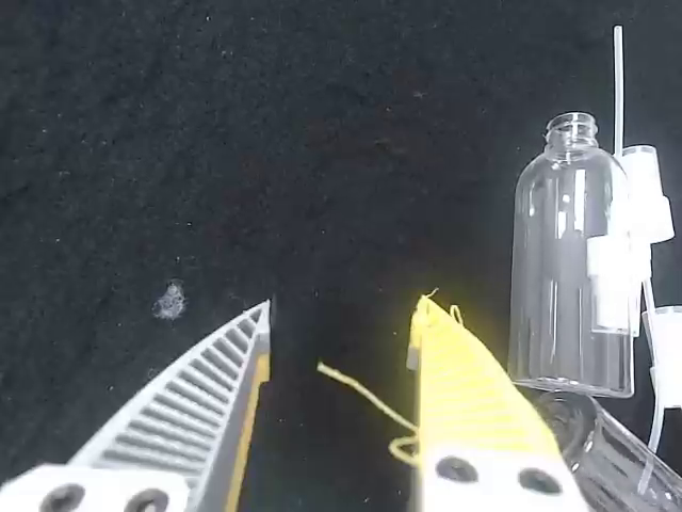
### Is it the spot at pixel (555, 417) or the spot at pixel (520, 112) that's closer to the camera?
The spot at pixel (555, 417) is nearer.

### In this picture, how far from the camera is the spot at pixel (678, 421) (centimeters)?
About 20.5 cm.

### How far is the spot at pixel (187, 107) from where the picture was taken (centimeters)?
Close to 18.7 cm.

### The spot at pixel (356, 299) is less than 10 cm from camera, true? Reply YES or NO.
NO.

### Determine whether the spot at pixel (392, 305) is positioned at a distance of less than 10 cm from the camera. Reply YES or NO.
NO.

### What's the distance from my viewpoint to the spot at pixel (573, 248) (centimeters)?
It's about 18.2 cm away.

